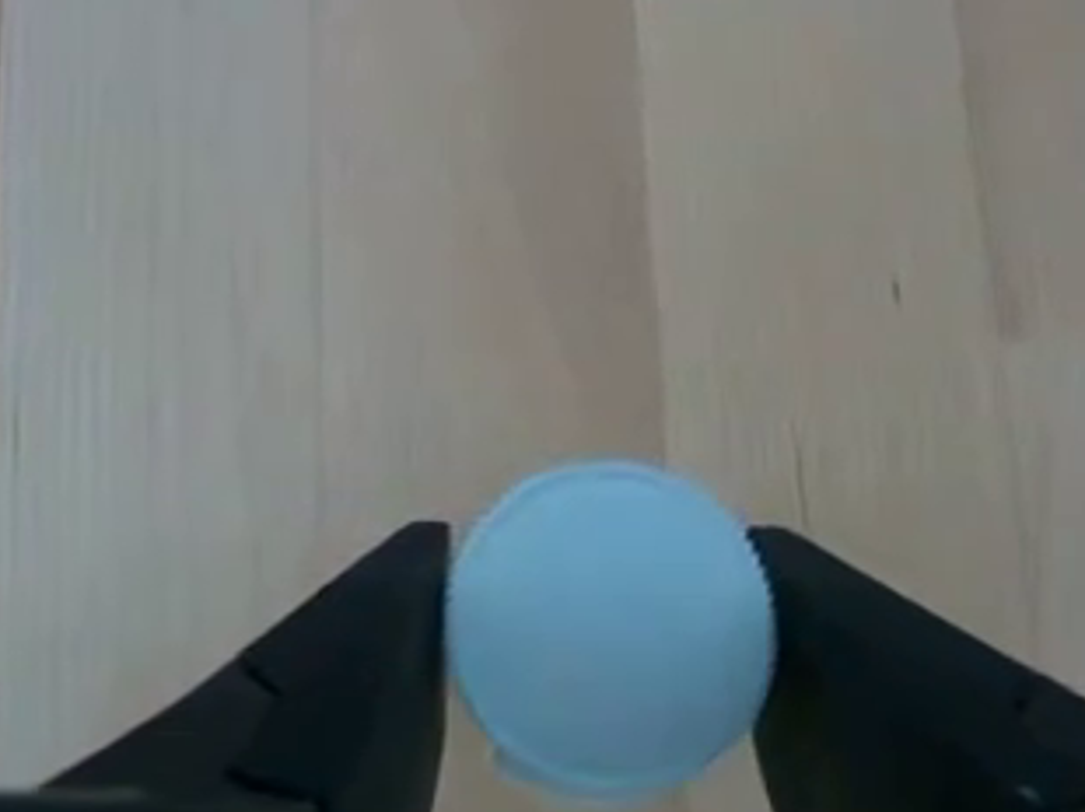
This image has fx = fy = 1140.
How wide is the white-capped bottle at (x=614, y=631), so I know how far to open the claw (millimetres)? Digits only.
26
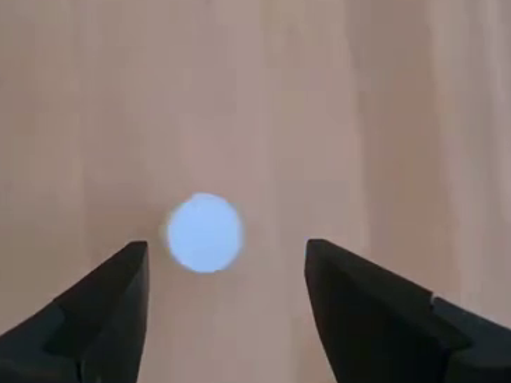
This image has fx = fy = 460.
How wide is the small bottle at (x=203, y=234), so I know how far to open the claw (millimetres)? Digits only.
27
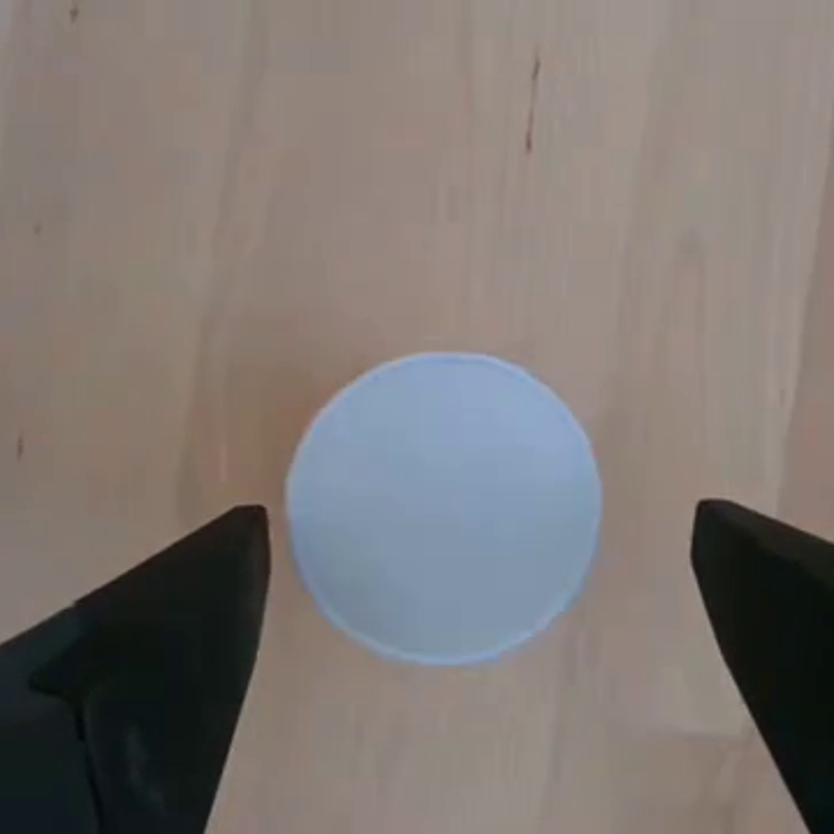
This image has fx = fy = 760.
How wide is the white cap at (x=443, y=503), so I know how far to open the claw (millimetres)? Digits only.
44
